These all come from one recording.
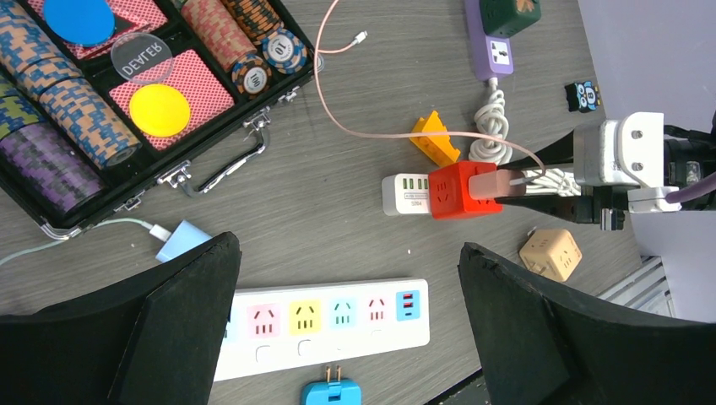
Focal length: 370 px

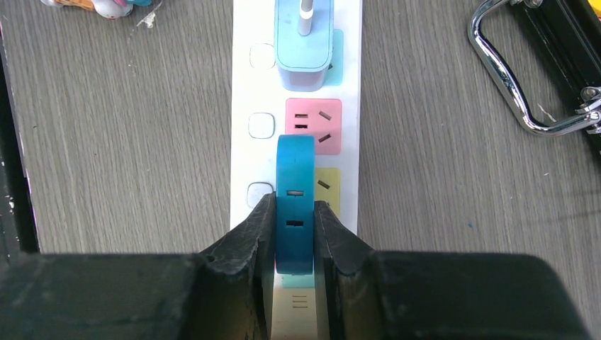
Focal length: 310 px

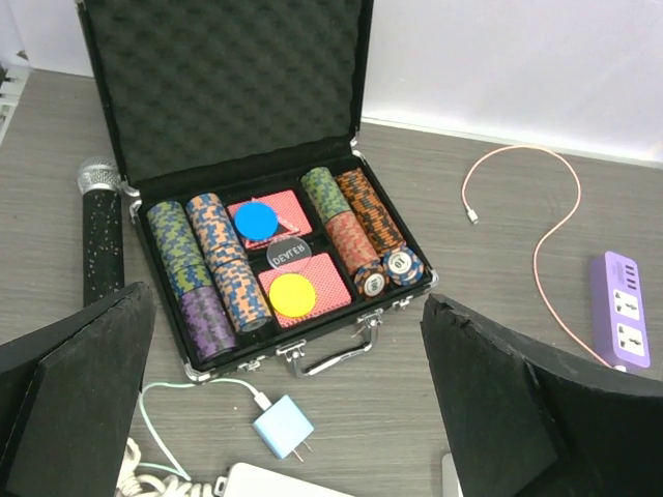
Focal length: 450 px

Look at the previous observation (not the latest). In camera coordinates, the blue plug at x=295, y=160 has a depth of 131 millimetres.
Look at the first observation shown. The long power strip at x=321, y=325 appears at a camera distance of 379 millimetres.
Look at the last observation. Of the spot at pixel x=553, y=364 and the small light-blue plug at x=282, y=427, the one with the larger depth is the small light-blue plug at x=282, y=427.
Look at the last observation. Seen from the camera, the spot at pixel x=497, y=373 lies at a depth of 98 millimetres.
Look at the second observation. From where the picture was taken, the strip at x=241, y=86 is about 183 millimetres away.
